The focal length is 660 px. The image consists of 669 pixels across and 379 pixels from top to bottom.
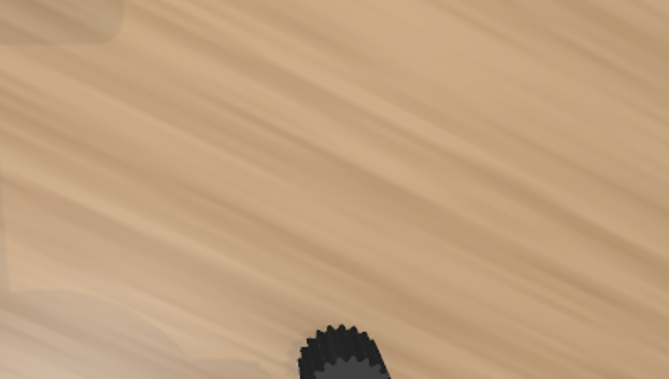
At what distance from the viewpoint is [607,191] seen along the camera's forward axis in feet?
0.58

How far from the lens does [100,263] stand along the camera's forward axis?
0.16 metres

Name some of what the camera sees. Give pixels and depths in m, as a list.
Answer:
- gear (339, 366): 0.162 m

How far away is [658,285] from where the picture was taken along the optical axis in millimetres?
188

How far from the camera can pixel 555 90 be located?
0.17 m

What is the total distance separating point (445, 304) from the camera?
7.09 inches

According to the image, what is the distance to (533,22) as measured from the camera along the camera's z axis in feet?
0.54
